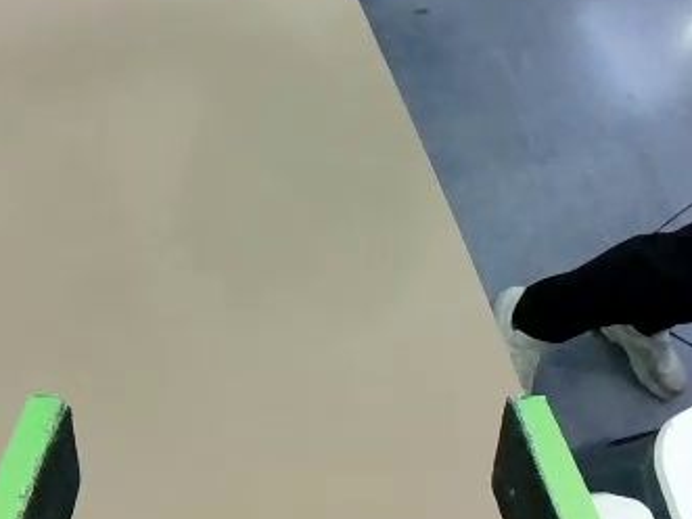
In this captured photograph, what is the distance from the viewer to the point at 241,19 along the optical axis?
2.621 ft

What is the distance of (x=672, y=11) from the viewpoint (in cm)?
241.0

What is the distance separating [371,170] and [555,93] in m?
1.504

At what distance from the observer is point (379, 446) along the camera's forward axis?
2.125 feet

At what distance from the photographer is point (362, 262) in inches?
28.17

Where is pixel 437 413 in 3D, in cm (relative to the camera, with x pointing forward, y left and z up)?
(67.3, -8.4, -13.8)

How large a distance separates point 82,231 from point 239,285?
0.151 meters

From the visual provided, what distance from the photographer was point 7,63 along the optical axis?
0.706m

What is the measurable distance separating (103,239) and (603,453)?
105.4cm

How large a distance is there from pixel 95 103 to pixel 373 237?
305mm

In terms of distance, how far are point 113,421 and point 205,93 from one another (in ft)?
1.126

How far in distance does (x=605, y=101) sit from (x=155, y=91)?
1723mm

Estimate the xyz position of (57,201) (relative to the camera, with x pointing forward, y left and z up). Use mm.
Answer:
(662, 265, 52)

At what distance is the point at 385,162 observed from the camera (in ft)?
2.519

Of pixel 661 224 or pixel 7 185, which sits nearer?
pixel 7 185

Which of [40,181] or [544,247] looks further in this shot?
[544,247]

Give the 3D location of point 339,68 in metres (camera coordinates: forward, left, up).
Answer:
(0.803, 0.005, 0.206)

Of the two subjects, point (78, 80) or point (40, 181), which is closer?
point (40, 181)

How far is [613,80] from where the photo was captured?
7.140 ft

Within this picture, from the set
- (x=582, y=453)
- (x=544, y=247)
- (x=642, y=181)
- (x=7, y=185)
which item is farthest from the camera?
(x=642, y=181)

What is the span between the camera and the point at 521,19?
7.176 feet

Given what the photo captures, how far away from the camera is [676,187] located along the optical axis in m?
2.067

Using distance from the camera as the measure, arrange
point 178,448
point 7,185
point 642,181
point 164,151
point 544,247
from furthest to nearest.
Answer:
point 642,181 → point 544,247 → point 164,151 → point 7,185 → point 178,448
